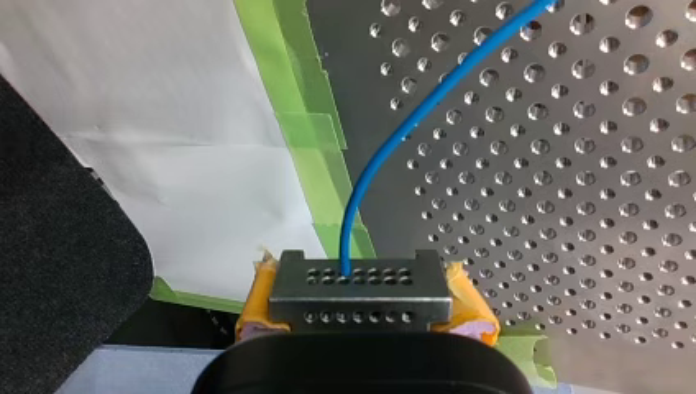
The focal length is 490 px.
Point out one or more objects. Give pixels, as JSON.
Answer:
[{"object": "blue cable", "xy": [386, 148]}, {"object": "grey holed block", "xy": [361, 288]}]

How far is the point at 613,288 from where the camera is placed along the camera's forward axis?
29.3 centimetres

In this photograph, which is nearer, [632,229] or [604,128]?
[604,128]

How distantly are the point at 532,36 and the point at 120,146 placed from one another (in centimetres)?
34.7

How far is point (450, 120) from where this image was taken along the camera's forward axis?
0.26m

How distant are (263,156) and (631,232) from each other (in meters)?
0.23

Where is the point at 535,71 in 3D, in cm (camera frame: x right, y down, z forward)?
(8.4, -6.3, 22.6)

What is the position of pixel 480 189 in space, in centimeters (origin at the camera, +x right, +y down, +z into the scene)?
(7.4, -1.2, 28.1)

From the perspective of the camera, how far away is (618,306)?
305 millimetres

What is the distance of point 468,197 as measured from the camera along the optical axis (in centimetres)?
28.9

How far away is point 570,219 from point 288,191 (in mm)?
184

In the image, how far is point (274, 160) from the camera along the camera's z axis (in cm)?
33.4

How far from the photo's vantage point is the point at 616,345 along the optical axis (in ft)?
1.07

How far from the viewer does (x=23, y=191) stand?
1.502 feet

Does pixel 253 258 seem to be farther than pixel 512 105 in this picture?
Yes

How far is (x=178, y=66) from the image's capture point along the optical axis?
31.6cm

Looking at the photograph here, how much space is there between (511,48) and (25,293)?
46.9 cm

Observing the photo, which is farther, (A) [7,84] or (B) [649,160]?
(A) [7,84]
